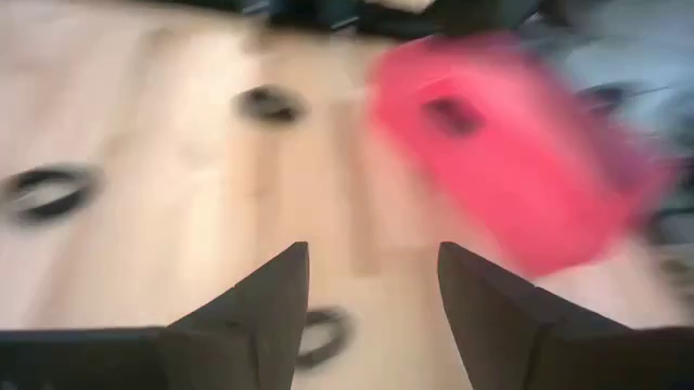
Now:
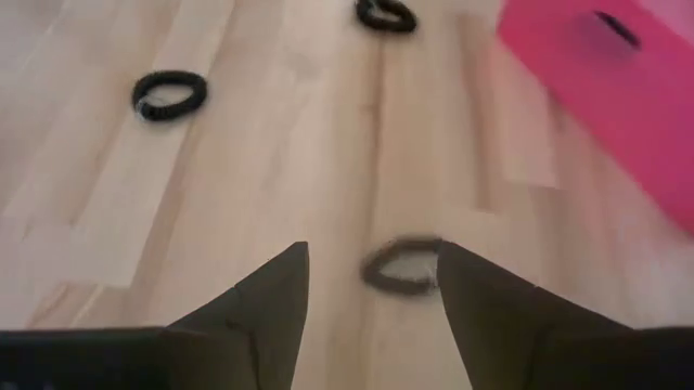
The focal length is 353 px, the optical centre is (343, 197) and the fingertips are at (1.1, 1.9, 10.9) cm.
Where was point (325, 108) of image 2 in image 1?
[218, 196]
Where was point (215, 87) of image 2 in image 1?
[102, 179]
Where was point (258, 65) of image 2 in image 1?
[148, 156]
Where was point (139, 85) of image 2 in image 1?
[9, 185]
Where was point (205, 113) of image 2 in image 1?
[92, 207]
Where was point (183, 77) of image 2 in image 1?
[66, 172]
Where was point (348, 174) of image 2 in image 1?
[243, 259]
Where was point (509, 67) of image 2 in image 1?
[383, 148]
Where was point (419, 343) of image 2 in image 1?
out of view
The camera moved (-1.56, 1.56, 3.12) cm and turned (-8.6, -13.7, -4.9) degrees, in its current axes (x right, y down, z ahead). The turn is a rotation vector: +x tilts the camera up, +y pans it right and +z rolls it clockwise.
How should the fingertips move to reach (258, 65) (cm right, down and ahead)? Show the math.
Same point in image 1: (148, 156)
Lens distortion: small
Corrected for the turn = (148, 156) rotated by (8.6, 13.7, 4.9) degrees = (249, 95)
Disparity in y = 95 - 65 = 30 px
Pixels from centre = 95 - 197 = -102 px
Depth = (focal length × move down - pixels from centre × move ahead) / disparity = (353 × 1.56 - (-102) × 3.12) / 30 = (550.68 - (-318.24)) / 30 = 868.92 / 30 = 29.0 cm
Right of the camera = (x - centre x) × depth / focal length = (258 - 343) × 29.0 / 353 = -7.0 cm
Down from the camera = (y - centre y) × depth / focal length = (65 - 197) × 29.0 / 353 = -10.8 cm
Offset = (right, down, depth) - fingertips = (-7.0, -10.8, 29.0) - (1.1, 1.9, 10.9) = (-8.1, -12.7, 18.1) cm
Between the fingers? no
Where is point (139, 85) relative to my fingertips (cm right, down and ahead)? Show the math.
Same point in image 1: (9, 185)
Lens distortion: small
Corrected for the turn = (9, 185) rotated by (8.6, 13.7, 4.9) degrees = (141, 116)
Disparity in y = 116 - 85 = 31 px
Pixels from centre = 116 - 197 = -81 px
Depth = (focal length × move down - pixels from centre × move ahead) / disparity = (353 × 1.56 - (-81) × 3.12) / 31 = (550.68 - (-252.72)) / 31 = 803.4 / 31 = 25.9 cm
Right of the camera ≈ -15.1 cm
Down from the camera ≈ -8.3 cm
Offset = (right, down, depth) - fingertips = (-15.1, -8.3, 25.9) - (1.1, 1.9, 10.9) = (-16.2, -10.2, 15.0) cm
Between the fingers? no
